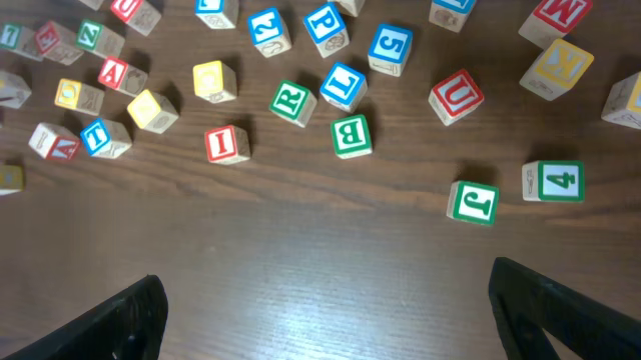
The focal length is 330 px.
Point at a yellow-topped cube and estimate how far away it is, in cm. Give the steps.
Pixel: (214, 76)
Opposite edges: (195, 83), (236, 80)
Size in pixels = √((236 - 195)² + (83 - 80)²) = 41 px
Actual size ≈ 3.9 cm
Distance from the camera = focal length × actual size / size in pixels = 330 × 3.9 / 41 = 31.4 cm
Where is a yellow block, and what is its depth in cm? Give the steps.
Pixel: (564, 64)
Opposite edges: (545, 53), (582, 74)
Size in pixels = √((582 - 545)² + (74 - 53)²) = 43 px
Actual size ≈ 3.0 cm
Distance from the camera = focal length × actual size / size in pixels = 330 × 3.0 / 43 = 23.0 cm
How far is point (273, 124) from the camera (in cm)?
32.4
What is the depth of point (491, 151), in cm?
27.7
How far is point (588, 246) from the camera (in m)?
0.256
